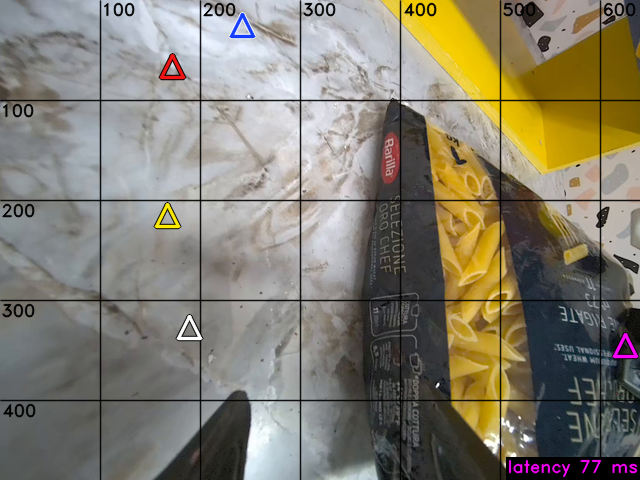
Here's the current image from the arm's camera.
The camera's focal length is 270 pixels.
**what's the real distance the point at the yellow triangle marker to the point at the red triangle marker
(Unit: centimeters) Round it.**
7 centimetres.

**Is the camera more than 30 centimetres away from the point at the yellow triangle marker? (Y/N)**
N.

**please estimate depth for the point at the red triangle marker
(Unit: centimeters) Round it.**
13 centimetres.

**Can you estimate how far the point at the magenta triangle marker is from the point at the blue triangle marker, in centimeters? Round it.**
29 centimetres.

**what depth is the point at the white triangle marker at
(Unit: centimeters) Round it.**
12 centimetres.

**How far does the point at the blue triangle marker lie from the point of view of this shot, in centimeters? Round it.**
16 centimetres.

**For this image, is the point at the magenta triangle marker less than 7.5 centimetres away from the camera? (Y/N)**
N.

